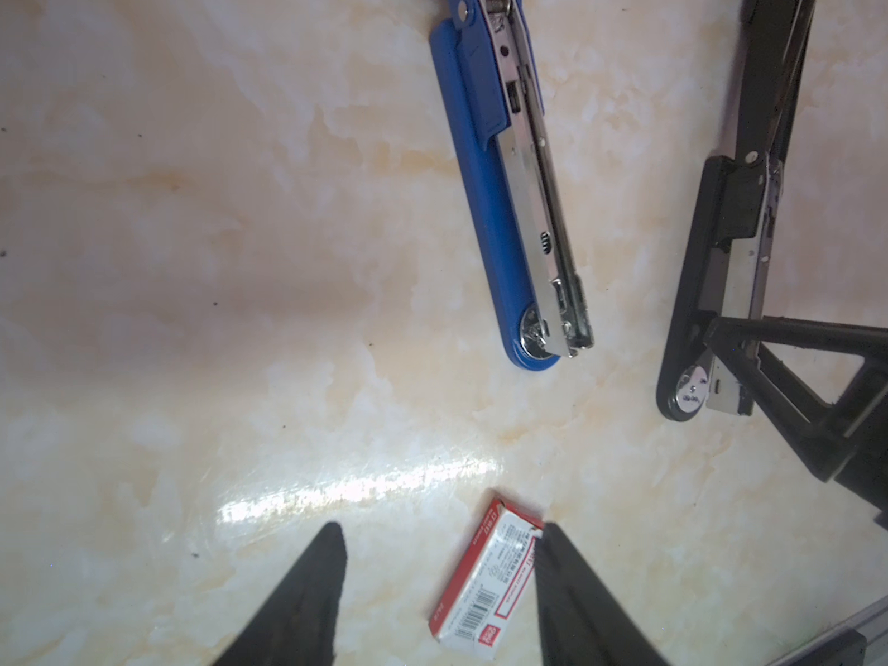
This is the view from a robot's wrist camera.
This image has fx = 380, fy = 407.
What lateral correction lines the TCP up with the white-and-red cardboard box at x=479, y=599?
A) left by 0.9 in
B) right by 0.9 in
=> B)
Report the depth value at the blue stapler at x=479, y=43.
A) 5.6 in
B) 12.3 in
C) 8.3 in
D) 18.2 in
=> A)
Homework: in the wrist camera image, how far above or below the gripper axis is the white-and-red cardboard box at x=479, y=599?
A) down by 4.4 in
B) up by 4.4 in
=> A)
Shift the hand to face the blue stapler at x=479, y=43: how much over and up or down?
A) right by 0.7 in, down by 4.5 in
B) right by 0.7 in, up by 4.5 in
=> B)
if the hand moves 5 in straight ahead, does it still fall short of the white-and-red cardboard box at x=479, y=599
A) No
B) Yes
=> A)
